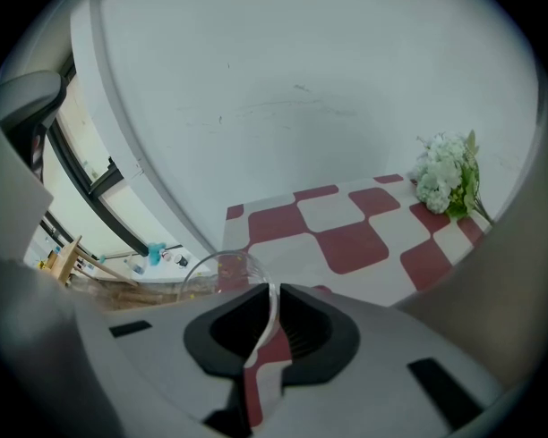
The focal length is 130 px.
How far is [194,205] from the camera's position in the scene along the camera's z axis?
489 mm

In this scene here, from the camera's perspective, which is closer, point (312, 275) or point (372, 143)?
point (312, 275)

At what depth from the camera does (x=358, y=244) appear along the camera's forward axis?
0.510 feet

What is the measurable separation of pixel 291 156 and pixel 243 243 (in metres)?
0.339

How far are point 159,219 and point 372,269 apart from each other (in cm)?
66.5

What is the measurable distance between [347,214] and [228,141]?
0.370 meters

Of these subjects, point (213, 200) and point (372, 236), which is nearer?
point (372, 236)

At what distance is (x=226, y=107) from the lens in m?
0.288

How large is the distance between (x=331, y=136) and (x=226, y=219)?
40.1 cm

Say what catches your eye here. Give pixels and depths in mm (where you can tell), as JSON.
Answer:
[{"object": "clear glass cup", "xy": [223, 266]}, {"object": "red-and-white checkered table", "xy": [346, 245], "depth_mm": 159}]

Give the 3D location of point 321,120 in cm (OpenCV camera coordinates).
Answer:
(14.2, -29.5, 33.4)

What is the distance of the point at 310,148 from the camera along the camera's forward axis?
396mm

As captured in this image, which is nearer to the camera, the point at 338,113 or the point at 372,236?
the point at 372,236

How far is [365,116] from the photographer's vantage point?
32.0 centimetres

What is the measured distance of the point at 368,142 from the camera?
1.256 ft

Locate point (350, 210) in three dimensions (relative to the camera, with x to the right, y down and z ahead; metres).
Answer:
(0.121, -0.013, 0.195)

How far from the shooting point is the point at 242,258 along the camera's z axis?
0.121 meters

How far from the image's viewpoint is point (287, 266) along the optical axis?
0.155 meters
